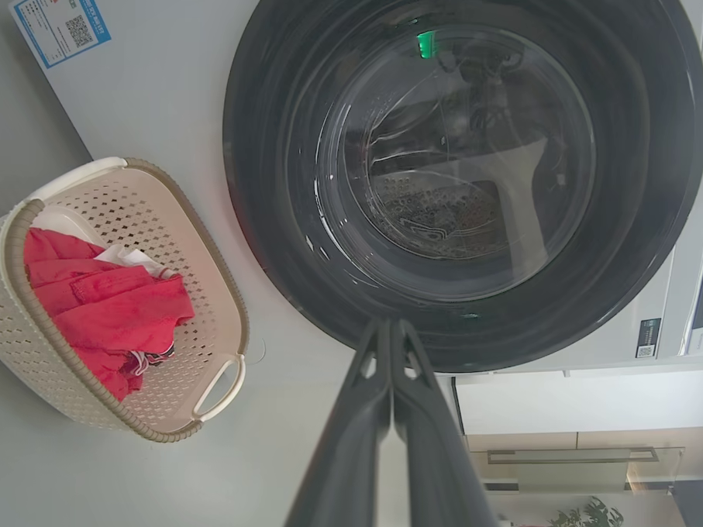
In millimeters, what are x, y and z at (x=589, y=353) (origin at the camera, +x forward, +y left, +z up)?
(387, -254, -96)

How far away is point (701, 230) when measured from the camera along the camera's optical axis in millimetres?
300

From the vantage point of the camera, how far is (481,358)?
0.387 meters

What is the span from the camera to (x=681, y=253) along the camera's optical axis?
12.33 inches

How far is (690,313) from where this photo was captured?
1.130 feet

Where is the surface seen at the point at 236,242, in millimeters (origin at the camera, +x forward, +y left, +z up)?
(407, 118, 21)

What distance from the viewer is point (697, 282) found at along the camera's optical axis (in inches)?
12.81

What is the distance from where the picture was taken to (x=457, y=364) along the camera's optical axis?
0.393 m

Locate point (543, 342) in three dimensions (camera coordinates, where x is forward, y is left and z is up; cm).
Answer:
(36.1, -18.9, -7.8)

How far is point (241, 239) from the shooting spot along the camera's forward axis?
40.5cm

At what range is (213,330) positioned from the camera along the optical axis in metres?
0.435

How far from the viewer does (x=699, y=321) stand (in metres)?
0.348
